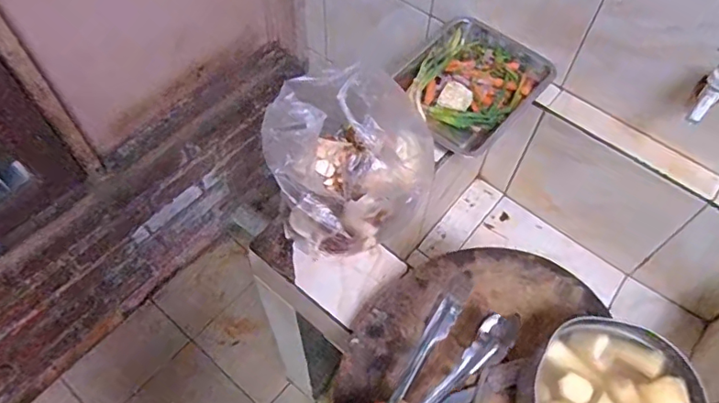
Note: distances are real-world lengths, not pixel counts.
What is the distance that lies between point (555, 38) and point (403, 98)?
28.9 centimetres

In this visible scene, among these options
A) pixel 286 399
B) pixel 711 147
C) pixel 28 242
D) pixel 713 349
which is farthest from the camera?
pixel 286 399

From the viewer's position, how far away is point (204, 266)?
61.71 inches

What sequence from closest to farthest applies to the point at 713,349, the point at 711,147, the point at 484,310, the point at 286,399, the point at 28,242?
the point at 484,310, the point at 711,147, the point at 713,349, the point at 28,242, the point at 286,399

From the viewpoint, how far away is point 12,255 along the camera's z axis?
1081mm

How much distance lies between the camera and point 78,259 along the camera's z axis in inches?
47.77

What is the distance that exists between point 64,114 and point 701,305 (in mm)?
1266

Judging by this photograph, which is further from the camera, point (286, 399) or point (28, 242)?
point (286, 399)

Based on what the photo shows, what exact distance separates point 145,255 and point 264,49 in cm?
63.3

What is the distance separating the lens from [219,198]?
1.492 metres

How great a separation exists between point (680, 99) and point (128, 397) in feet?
4.676

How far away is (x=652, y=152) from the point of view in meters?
0.875

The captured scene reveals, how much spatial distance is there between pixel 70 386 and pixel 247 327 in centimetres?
47.2

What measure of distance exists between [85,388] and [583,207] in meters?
1.308

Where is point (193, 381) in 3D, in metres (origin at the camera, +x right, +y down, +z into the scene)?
(-0.453, 0.493, 1.421)

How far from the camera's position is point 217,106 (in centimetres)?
131.5

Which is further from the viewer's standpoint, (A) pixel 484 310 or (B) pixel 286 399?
(B) pixel 286 399

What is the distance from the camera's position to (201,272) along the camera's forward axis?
155.5 centimetres

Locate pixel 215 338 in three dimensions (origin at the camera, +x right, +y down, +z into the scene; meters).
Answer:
(-0.402, 0.384, 1.456)

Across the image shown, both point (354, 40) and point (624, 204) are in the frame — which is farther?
point (354, 40)

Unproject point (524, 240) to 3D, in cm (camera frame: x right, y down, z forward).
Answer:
(34.7, 8.2, 109.4)

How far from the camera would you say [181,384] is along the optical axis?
1.416 m

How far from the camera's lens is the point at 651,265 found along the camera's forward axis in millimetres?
990
